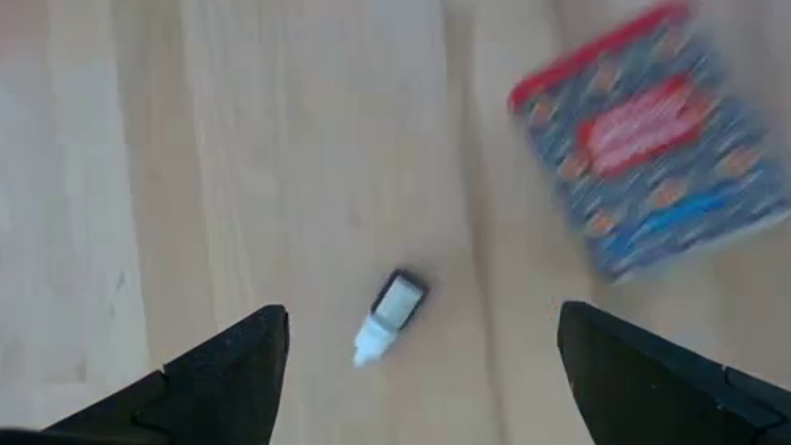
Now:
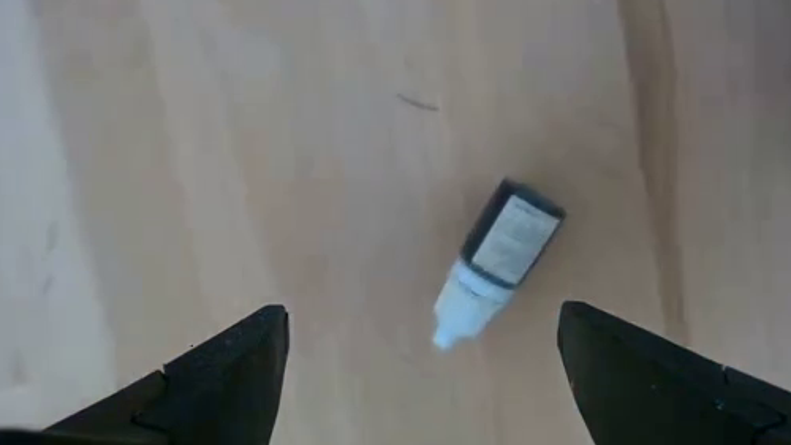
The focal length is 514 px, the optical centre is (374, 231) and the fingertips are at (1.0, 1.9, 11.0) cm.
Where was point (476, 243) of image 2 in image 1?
[378, 302]
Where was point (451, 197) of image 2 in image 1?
[369, 274]
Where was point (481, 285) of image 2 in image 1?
[380, 328]
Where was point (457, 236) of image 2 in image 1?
[370, 298]
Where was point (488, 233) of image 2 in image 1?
[384, 297]
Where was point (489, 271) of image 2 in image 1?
[385, 320]
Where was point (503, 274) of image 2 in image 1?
[393, 322]
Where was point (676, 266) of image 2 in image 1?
[489, 325]
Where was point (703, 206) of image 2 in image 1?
[503, 291]
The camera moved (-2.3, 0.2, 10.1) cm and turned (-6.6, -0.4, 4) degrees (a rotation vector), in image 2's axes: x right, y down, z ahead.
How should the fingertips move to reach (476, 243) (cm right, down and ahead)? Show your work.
Match in image 1: (378, 302)
Lens distortion: small
Without the rotation = (378, 302) rotated by (6.6, 0.4, -4) degrees = (384, 242)
Shift in x = 384 - 476 = -92 px
Pixels from centre = 384 - 374 = 10 px
Depth = (focal length * move right - pixels from centre * move ahead) / shift = (514 * (-2.3) - 10 * 10.1) / (-92) = (-1182.2 - 101) / (-92) = -1283.2 / (-92) = 13.9 cm
Right of the camera = (x - centre x) * depth / focal length = (476 - 374) * 13.9 / 514 = 2.8 cm
Down from the camera = (y - centre y) * depth / focal length = (243 - 231) * 13.9 / 514 = 0.3 cm
Offset = (right, down, depth) - fingertips = (2.8, 0.3, 13.9) - (1.0, 1.9, 11.0) = (1.8, -1.6, 2.9) cm
Between the fingers? no
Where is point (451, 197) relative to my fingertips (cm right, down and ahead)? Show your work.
Match in image 1: (369, 274)
Lens distortion: small
Without the rotation = (369, 274) rotated by (6.6, 0.4, -4) degrees = (374, 215)
Shift in x = 374 - 451 = -77 px
Pixels from centre = 374 - 374 = 0 px
Depth = (focal length * move right - pixels from centre * move ahead) / shift = (514 * (-2.3) - 0 * 10.1) / (-77) = (-1182.2 - 0) / (-77) = -1182.2 / (-77) = 15.4 cm
Right of the camera = (x - centre x) * depth / focal length = (451 - 374) * 15.4 / 514 = 2.3 cm
Down from the camera = (y - centre y) * depth / focal length = (197 - 231) * 15.4 / 514 = -1.0 cm
Offset = (right, down, depth) - fingertips = (2.3, -1.0, 15.4) - (1.0, 1.9, 11.0) = (1.3, -2.9, 4.4) cm
Between the fingers? no
